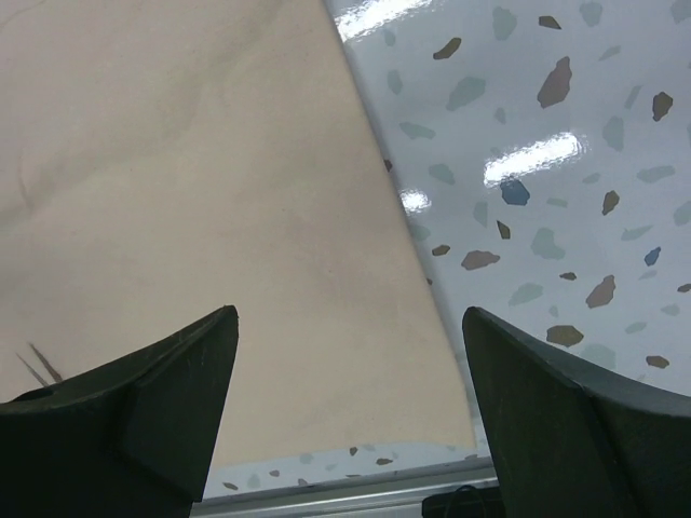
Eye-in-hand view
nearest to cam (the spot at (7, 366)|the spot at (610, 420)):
The spot at (610, 420)
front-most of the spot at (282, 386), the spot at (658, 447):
The spot at (658, 447)
